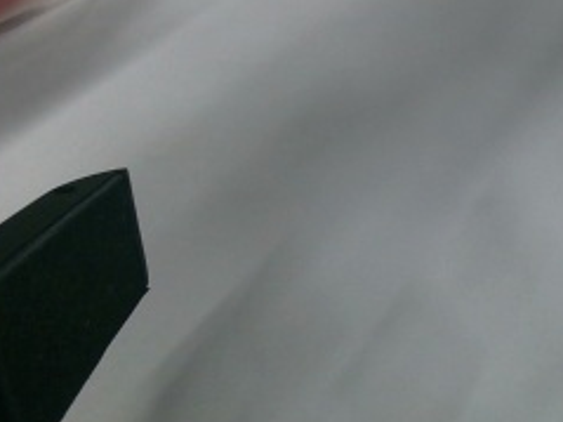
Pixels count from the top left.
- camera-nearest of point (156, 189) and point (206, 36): Point (156, 189).
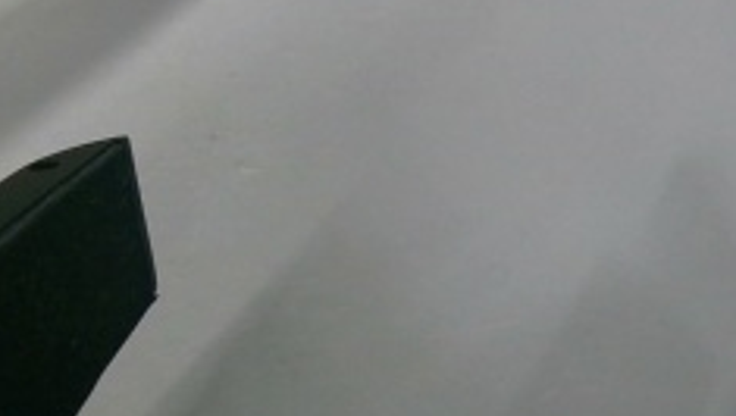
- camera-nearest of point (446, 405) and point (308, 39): Point (446, 405).
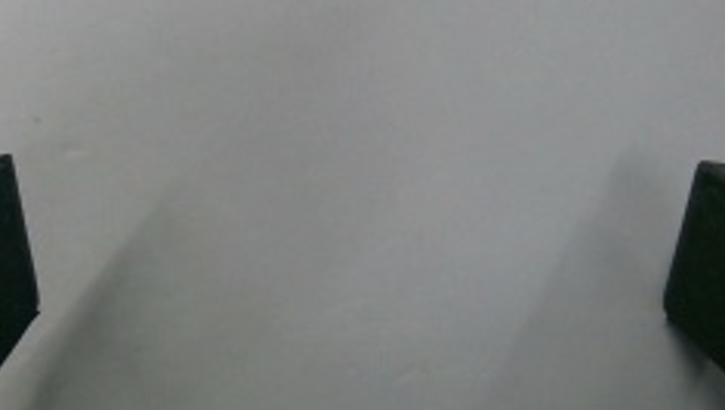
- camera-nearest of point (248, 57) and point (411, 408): Point (411, 408).
